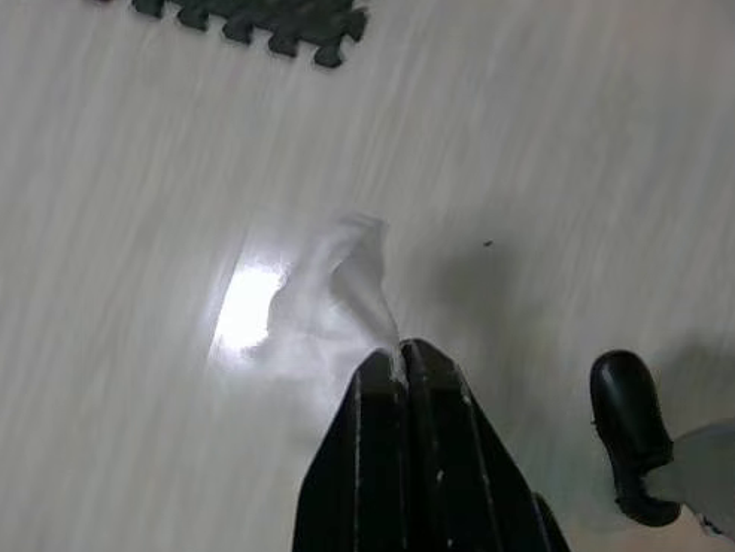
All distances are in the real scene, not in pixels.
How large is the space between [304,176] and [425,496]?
2.071 ft

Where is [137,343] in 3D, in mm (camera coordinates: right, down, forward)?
(-256, 76, 673)

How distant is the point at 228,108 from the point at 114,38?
0.16 m

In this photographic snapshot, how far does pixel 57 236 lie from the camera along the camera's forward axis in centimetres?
68.4

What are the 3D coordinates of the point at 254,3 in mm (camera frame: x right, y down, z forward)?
(-127, -305, 676)

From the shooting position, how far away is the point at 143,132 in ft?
2.27

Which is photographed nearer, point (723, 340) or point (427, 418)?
point (427, 418)

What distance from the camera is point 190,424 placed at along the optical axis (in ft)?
2.18

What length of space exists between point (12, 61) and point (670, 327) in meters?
0.81

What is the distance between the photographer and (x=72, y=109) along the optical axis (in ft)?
2.28

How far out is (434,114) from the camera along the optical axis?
0.69 m

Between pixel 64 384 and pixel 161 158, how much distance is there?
0.28 m

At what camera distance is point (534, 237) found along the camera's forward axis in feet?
2.22

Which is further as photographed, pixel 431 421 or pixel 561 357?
pixel 561 357

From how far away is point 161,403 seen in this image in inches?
26.29

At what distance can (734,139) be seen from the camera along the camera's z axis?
69.5cm

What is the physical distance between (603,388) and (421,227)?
259 mm

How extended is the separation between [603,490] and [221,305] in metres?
0.47

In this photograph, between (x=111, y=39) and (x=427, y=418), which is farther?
(x=111, y=39)

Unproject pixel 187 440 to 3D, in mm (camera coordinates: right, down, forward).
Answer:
(-198, 181, 664)

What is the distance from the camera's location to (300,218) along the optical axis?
0.68 metres
